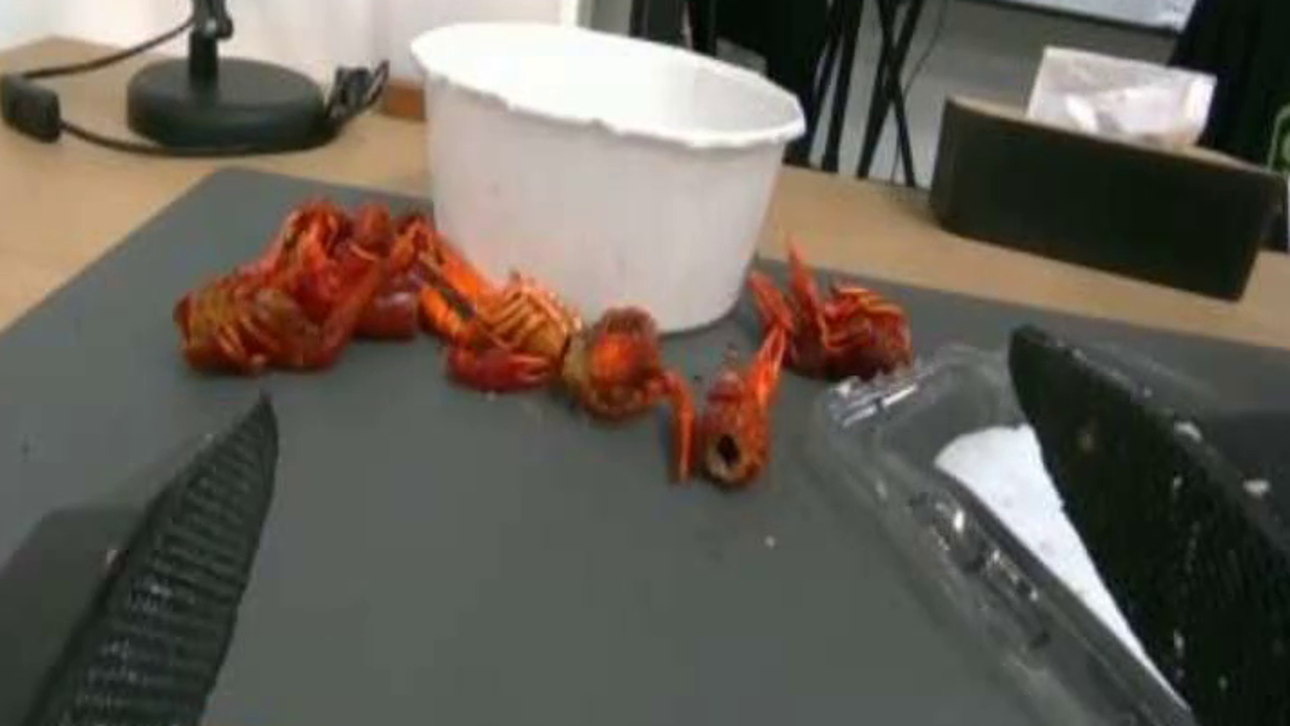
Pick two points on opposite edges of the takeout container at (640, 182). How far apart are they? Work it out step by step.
Physical size ≈ 18.2 cm
Opposite edges: (429, 142), (766, 206)
Apparent size = √((766 − 429)² + (206 − 142)²) = 343 px
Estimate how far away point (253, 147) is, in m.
0.64
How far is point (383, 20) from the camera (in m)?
0.79
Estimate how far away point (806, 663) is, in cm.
29.1
